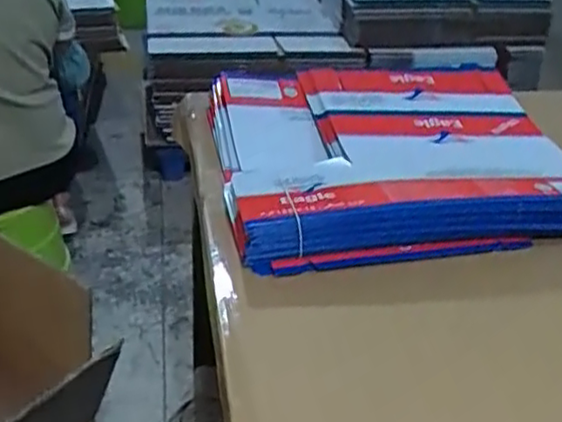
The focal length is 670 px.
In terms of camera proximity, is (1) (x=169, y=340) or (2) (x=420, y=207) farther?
(1) (x=169, y=340)

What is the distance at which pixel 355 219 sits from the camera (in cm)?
54.8

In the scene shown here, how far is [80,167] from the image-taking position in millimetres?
2027

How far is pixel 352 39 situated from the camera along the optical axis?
204.8 centimetres

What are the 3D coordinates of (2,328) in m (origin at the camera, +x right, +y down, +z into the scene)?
(-0.384, 0.162, 0.941)

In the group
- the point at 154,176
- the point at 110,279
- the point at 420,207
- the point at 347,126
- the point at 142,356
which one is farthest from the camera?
the point at 154,176

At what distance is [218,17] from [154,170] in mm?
742

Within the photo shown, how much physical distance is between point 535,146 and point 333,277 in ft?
0.96

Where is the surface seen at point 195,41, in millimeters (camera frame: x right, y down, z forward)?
(-221, -439, 1746)

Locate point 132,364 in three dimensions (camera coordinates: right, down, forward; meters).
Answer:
(-0.329, 0.340, 1.496)

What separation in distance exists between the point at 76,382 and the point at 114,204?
1247 millimetres

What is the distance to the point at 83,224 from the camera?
182.0cm

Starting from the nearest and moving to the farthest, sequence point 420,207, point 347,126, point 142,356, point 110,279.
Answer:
1. point 420,207
2. point 347,126
3. point 142,356
4. point 110,279

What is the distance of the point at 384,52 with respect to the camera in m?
2.04

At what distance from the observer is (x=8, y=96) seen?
1.12 metres

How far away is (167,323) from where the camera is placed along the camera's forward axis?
152.0 centimetres

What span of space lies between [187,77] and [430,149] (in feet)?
4.37

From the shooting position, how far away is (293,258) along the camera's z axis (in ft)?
1.82

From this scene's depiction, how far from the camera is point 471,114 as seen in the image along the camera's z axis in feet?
2.44

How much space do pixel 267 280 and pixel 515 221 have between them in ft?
0.73

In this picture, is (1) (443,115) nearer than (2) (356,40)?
Yes

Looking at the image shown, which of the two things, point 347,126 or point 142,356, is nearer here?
point 347,126

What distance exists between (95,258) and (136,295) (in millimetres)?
155
